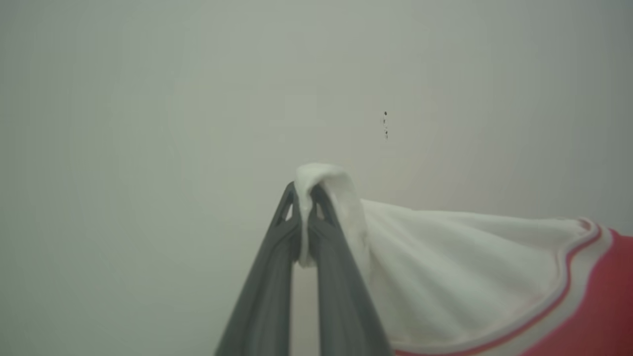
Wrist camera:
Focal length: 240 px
The estimated depth of the surface at [314, 78] from the camera is 50.3 cm.
The camera is separated from the surface at [288, 101] by 49.3 cm.
From the surface at [288, 101] to the surface at [314, 78] it is 7.3 cm.
